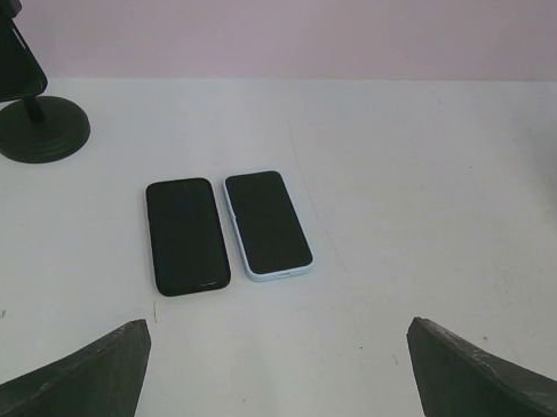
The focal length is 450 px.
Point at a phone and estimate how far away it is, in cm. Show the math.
Location: (187, 240)
Opposite edges: (151, 241), (220, 230)
Apparent size = sqrt((220 - 151)**2 + (241 - 230)**2) = 70 px
Physical size ~ 7.3 cm
Depth = focal length * physical size / apparent size = 450 * 7.3 / 70 = 46.9 cm
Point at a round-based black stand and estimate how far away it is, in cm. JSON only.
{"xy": [37, 129], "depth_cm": 53.2}
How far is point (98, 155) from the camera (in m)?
0.54
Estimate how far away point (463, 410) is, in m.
0.10
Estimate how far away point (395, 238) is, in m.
0.52
